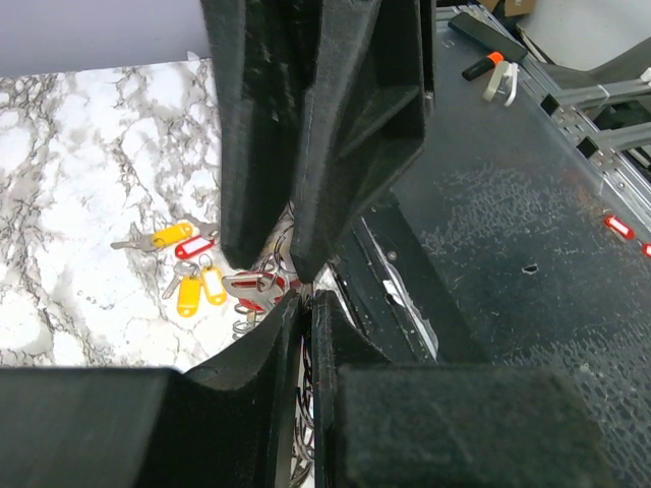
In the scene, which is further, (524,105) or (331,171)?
(524,105)

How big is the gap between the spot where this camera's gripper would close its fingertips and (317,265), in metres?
0.035

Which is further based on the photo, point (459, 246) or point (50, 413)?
point (459, 246)

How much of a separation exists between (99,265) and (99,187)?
0.113 meters

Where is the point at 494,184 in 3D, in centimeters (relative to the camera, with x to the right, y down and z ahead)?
(25.6, -10.0, 61.4)

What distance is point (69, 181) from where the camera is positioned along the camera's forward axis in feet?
1.616

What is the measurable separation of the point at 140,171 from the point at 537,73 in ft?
2.514

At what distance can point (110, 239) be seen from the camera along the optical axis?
0.462 meters

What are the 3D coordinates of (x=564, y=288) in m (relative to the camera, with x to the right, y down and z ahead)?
(0.319, 0.053, 0.537)

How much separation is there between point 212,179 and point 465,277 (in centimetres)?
35.8

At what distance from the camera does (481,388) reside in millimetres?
32

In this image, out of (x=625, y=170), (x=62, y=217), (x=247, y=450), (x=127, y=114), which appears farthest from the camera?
(x=625, y=170)

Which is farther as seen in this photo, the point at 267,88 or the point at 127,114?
the point at 127,114

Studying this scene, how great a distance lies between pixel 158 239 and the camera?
468mm

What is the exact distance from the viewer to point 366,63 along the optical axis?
0.136 metres

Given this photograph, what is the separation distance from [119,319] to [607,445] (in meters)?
0.548

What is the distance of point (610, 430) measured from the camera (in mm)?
445

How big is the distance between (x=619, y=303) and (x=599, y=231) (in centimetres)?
12.0

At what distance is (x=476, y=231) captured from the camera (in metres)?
0.561

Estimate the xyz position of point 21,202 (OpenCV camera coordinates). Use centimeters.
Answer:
(-36.4, -5.5, 46.7)

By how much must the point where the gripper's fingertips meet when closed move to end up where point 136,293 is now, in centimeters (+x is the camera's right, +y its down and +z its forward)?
(-20.4, 3.0, 28.6)

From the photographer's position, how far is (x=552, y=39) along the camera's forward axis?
2.220 m

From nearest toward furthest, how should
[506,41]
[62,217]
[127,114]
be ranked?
[62,217], [127,114], [506,41]

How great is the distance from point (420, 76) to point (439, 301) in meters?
0.390

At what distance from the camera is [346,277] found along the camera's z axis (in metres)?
0.490

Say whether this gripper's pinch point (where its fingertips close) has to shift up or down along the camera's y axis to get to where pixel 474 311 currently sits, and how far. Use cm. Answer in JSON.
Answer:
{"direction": "down", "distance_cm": 5.9}

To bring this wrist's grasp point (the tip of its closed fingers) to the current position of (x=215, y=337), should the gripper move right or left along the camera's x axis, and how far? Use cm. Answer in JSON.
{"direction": "left", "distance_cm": 11.5}
